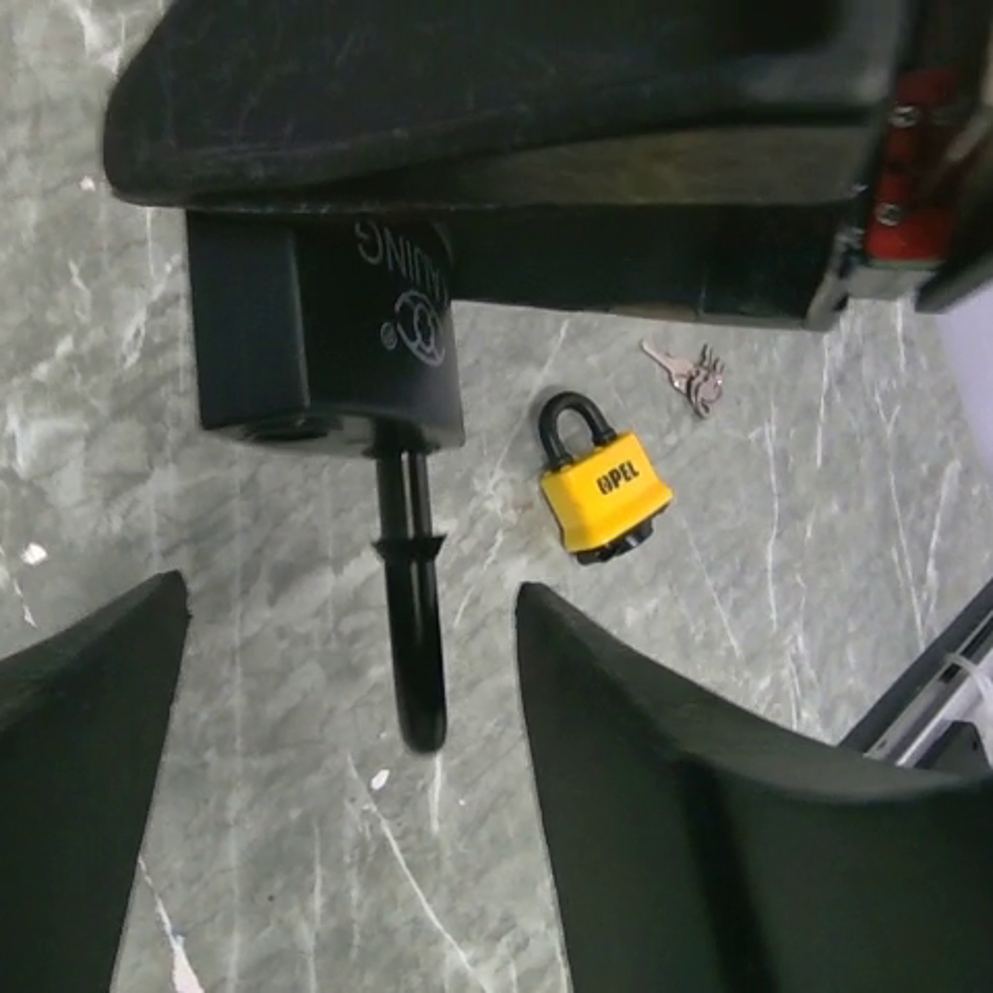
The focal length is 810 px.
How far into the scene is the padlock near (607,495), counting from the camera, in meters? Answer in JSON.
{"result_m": 0.330}
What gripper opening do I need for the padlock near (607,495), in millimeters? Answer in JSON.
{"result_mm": 46}
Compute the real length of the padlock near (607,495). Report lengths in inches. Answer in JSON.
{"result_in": 2.8}
